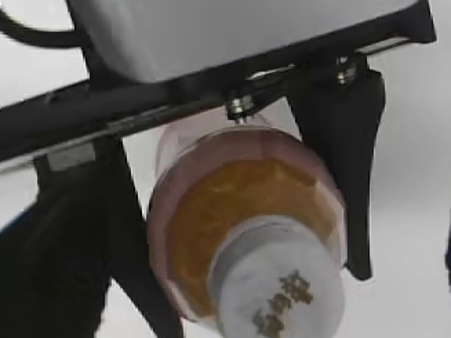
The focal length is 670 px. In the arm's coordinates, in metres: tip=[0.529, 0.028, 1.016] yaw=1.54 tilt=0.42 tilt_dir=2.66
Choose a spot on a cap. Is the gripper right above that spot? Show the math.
Cap: pixel (275, 279)
Going straight down, the gripper lands at: (228, 148)
Gap right in the picture ≈ 0.004 m
Gap up in the picture ≈ -0.021 m
Picture right, in the arm's axes = (cos(yaw), sin(yaw)) = (cos(1.54), sin(1.54)) = (0.031, 1.000)
Picture up, in the arm's axes = (-sin(yaw), cos(yaw)) = (-1.000, 0.031)
Move = gap right × picture right + gap up × picture up = 0.004 × (0.031, 1.000) + (-0.021) × (-1.000, 0.031) = (0.021, 0.003) m
Goal = tip + move = (0.529, 0.028) + (0.021, 0.003) = (0.550, 0.031) m
Length of the move = √(0.021² + 0.003²) = 0.021 m
Lined up (within 0.02 m)? 0.021 ≥ 0.02, so no
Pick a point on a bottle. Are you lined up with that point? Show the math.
Bottle: pixel (247, 231)
Going straight down, the gripper lands at: (228, 148)
Gap right in the picture ≈ 0.000 m
Gap up in the picture ≈ -0.014 m
Picture right, in the arm's axes = (cos(yaw), sin(yaw)) = (cos(1.54), sin(1.54)) = (0.031, 1.000)
Picture up, in the arm's axes = (-sin(yaw), cos(yaw)) = (-1.000, 0.031)
Move = gap right × picture right + gap up × picture up = 0.000 × (0.031, 1.000) + (-0.014) × (-1.000, 0.031) = (0.014, 0.000) m
Goal = tip + move = (0.529, 0.028) + (0.014, 0.000) = (0.543, 0.028) m
Length of the move = √(0.014² + 0.000²) = 0.014 m
Lined up (within 0.02 m)? 0.014 < 0.02, so yes
